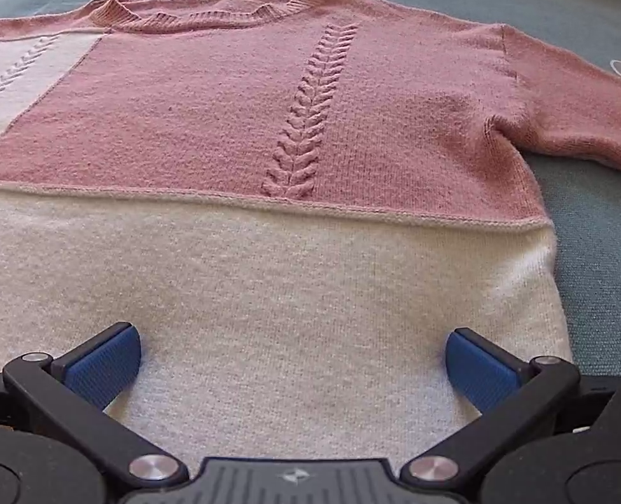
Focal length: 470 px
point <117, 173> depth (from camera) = 196 mm
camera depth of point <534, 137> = 207 mm
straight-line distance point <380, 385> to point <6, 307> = 132 mm
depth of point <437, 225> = 175 mm
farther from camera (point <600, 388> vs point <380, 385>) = point <380, 385>
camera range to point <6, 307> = 147 mm
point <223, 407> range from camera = 129 mm
